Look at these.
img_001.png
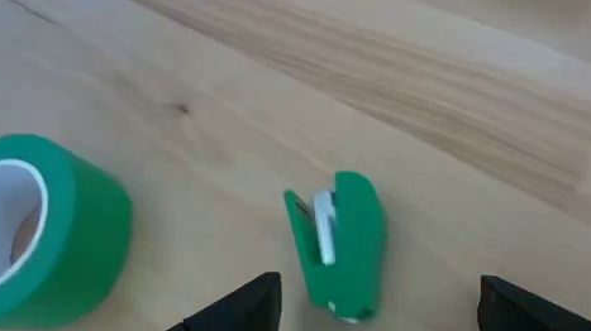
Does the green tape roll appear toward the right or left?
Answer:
left
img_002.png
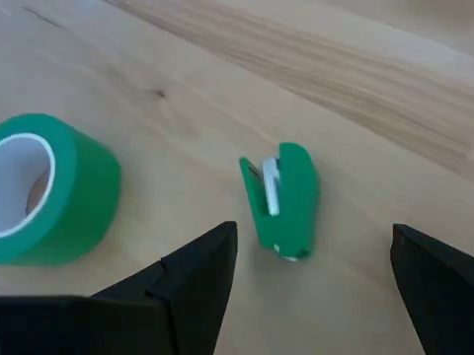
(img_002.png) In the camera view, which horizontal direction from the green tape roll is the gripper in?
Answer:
right
